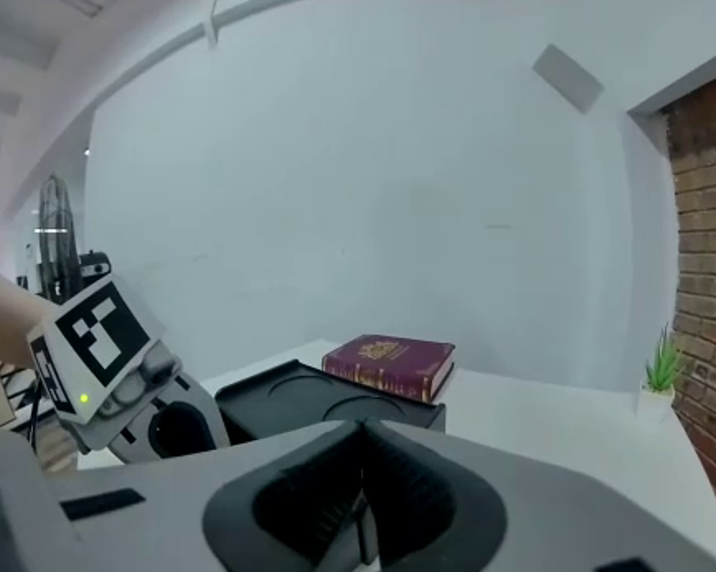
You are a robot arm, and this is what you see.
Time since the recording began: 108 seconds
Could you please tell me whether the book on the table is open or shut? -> It is shut
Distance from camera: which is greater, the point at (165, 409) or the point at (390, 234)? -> The point at (390, 234)
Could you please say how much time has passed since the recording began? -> 108 seconds
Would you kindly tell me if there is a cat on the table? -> No, there is no cat on the table.
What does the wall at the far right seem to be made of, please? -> Brick
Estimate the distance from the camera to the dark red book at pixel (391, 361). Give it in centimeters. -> About 46.0 cm
